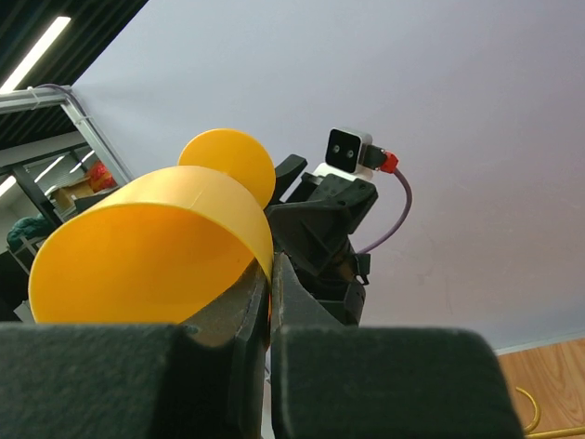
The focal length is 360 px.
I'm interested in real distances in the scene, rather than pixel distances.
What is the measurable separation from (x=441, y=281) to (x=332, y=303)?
0.457 m

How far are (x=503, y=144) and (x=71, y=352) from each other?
27.81 inches

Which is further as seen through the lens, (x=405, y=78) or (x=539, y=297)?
(x=539, y=297)

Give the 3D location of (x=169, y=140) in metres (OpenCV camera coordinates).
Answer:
(-0.275, -0.176, 0.801)

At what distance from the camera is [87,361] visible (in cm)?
3.1

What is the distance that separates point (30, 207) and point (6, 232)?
35.0 cm

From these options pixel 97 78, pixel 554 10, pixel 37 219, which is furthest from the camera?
pixel 37 219

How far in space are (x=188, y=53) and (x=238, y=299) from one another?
728mm

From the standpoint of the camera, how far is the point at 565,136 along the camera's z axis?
0.580 metres

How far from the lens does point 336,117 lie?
0.673m

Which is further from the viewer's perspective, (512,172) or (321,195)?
(512,172)

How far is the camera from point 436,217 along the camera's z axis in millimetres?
697

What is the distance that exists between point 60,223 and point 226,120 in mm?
4081

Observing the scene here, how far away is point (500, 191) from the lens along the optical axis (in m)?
0.645

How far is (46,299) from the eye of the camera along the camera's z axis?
0.414ft

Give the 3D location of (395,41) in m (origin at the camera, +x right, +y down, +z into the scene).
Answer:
(0.170, -0.295, 0.593)

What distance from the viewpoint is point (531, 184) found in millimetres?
625

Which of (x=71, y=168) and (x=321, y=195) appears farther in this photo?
(x=71, y=168)

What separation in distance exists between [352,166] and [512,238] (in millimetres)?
474

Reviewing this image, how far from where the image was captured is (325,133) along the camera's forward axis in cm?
69.3

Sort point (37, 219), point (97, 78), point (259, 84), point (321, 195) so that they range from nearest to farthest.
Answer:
point (321, 195), point (259, 84), point (97, 78), point (37, 219)

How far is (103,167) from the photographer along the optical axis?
4.135m

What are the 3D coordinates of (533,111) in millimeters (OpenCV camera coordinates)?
(388, -174, 579)
